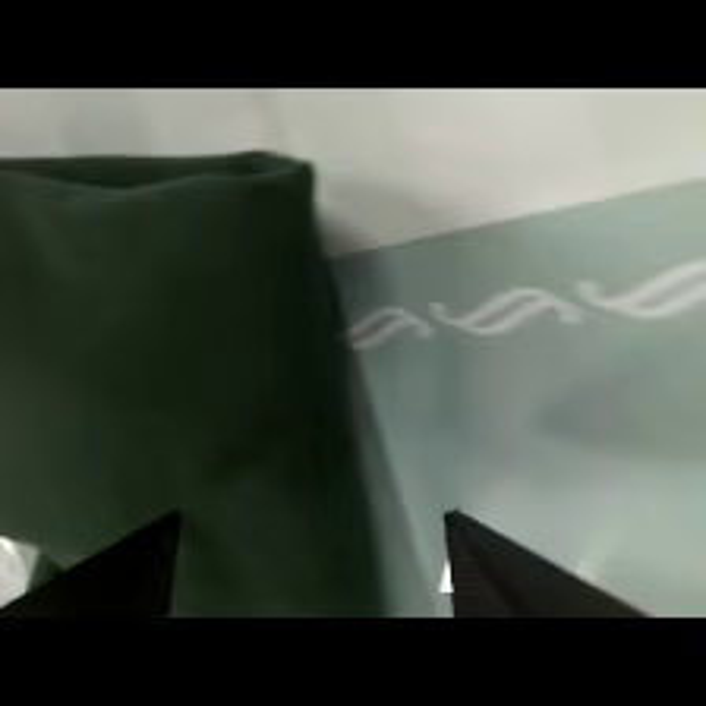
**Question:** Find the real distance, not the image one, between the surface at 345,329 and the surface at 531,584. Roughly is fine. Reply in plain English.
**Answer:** Estimated: 9 centimeters.

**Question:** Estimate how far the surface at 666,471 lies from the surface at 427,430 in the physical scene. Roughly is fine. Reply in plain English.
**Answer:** Around 6 centimeters, point to point.

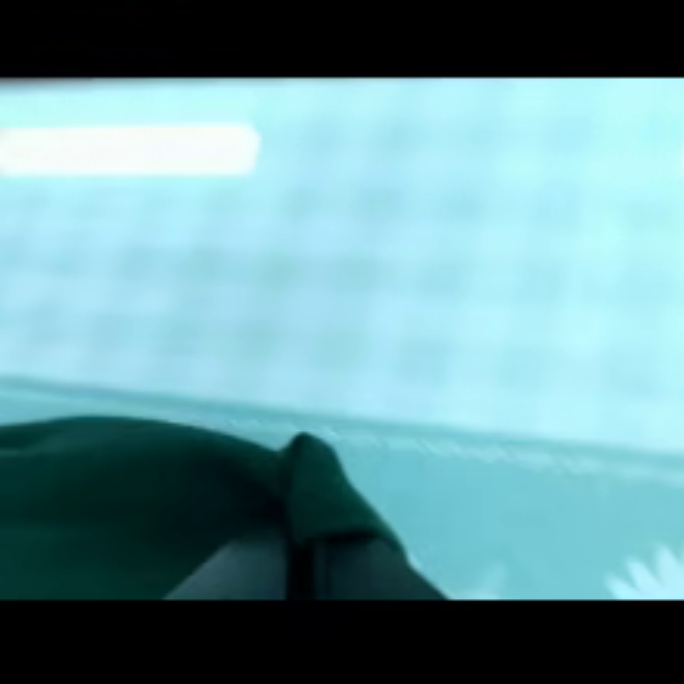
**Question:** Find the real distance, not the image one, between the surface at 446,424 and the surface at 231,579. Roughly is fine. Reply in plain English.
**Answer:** Estimated: 46 centimeters.

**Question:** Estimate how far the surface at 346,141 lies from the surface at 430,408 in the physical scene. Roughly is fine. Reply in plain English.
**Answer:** Around 28 centimeters, point to point.

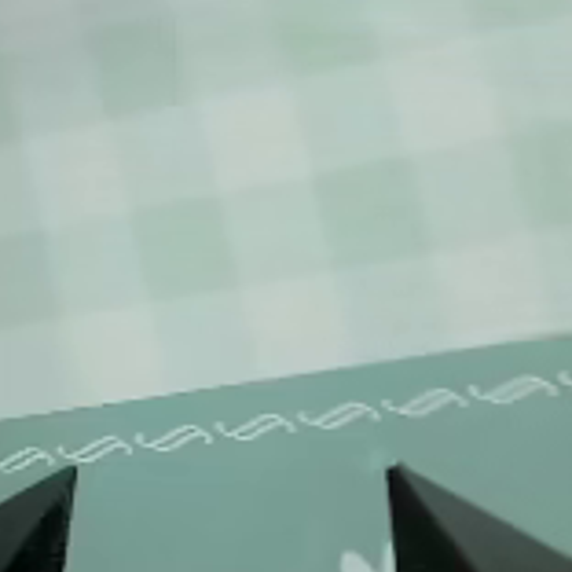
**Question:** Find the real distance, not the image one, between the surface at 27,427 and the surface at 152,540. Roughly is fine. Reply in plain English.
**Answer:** Estimated: 8 centimeters.

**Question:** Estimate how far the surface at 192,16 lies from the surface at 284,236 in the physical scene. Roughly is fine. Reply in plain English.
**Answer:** Around 11 centimeters, point to point.

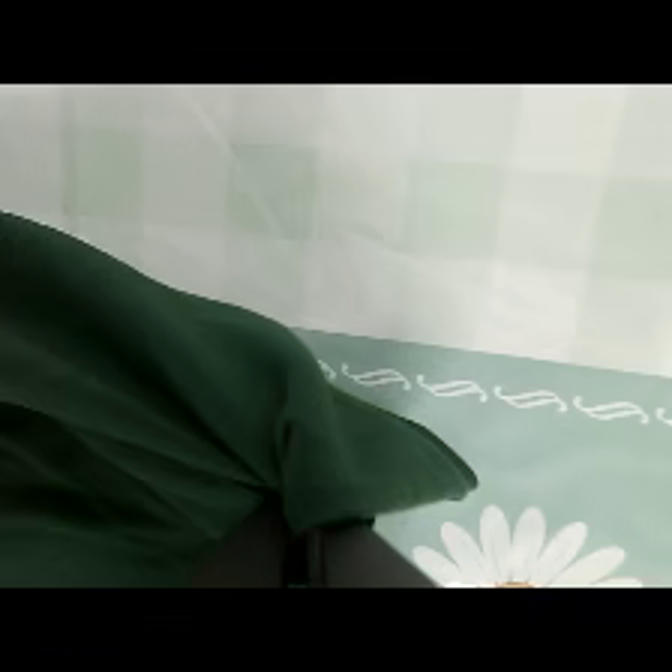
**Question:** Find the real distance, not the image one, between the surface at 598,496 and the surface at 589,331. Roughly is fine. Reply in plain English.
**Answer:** Estimated: 9 centimeters.

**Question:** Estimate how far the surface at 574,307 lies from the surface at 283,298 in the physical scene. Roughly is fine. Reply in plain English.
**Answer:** Around 14 centimeters, point to point.

